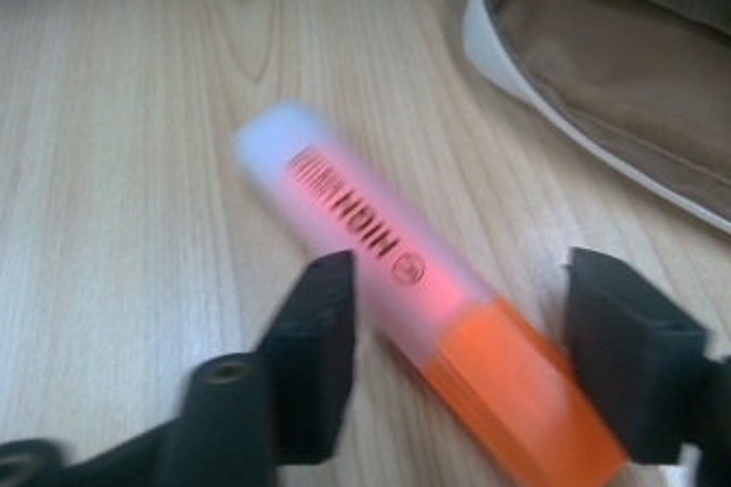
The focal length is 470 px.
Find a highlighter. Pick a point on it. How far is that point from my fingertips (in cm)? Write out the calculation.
Where the fingertips would meet: pixel (458, 286), depth ≈ 11.2 cm
Highlighter: pixel (487, 362), depth ≈ 9.7 cm
Ahead = object depth − fingertip depth = 9.7 − 11.2 = -1.5 cm
Right of the fingertips ≈ 0.5 cm
Down from the fingertips ≈ 1.5 cm
Distance = √(ahead² + right² + down²) = √((-1.5)² + 0.5² + 1.5²) = 2.2 cm
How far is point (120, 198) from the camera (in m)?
0.14
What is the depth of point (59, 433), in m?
0.11
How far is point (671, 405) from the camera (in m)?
0.07
